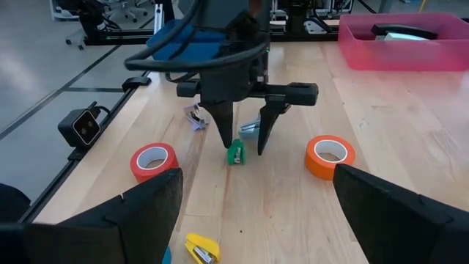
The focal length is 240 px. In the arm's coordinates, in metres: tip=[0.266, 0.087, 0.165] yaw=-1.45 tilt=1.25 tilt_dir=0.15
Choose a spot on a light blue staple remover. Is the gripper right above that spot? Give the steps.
Light blue staple remover: at (249, 130)
Going straight down, the gripper lands: below the picture
Offset right in the picture ≈ -0.002 m
Offset up in the picture ≈ 0.212 m
Picture right, in the arm's axes = (cos(yaw), sin(yaw)) = (cos(-1.45), sin(-1.45)) = (0.121, -0.993)
Picture up, in the arm's axes = (-sin(yaw), cos(yaw)) = (0.993, 0.121)
Move = offset right * picture right + offset up * picture up = -0.002 * (0.121, -0.993) + 0.212 * (0.993, 0.121) = (0.210, 0.028) m
Target = tip + move = (0.266, 0.087) + (0.210, 0.028) = (0.476, 0.115) m
Distance to move = sqrt(0.210^2 + 0.028^2) = 0.212 m
Lined up (within 0.02 m)? 0.212 >= 0.02, so no
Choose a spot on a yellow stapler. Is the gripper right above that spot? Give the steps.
Yellow stapler: at (201, 250)
Going straight down, the gripper lands: below the picture
Offset right in the picture ≈ -0.059 m
Offset up in the picture ≈ 0.037 m
Picture right, in the arm's axes = (cos(yaw), sin(yaw)) = (cos(-1.45), sin(-1.45)) = (0.121, -0.993)
Picture up, in the arm's axes = (-sin(yaw), cos(yaw)) = (0.993, 0.121)
Move = offset right * picture right + offset up * picture up = -0.059 * (0.121, -0.993) + 0.037 * (0.993, 0.121) = (0.030, 0.063) m
Target = tip + move = (0.266, 0.087) + (0.030, 0.063) = (0.296, 0.150) m
Distance to move = sqrt(0.030^2 + 0.063^2) = 0.070 m
Lined up (within 0.02 m)? 0.070 >= 0.02, so no
